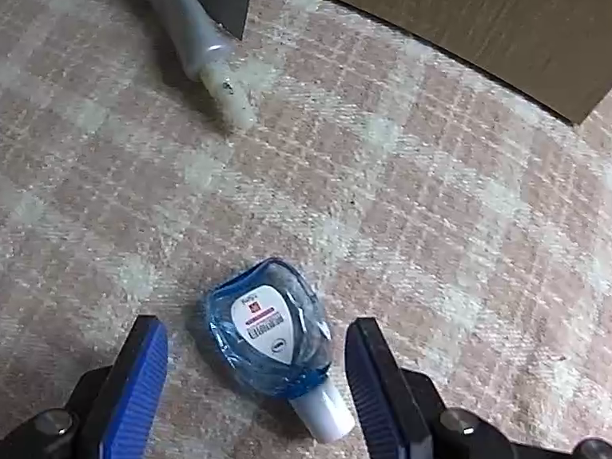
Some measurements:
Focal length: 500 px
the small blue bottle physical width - 29 millimetres
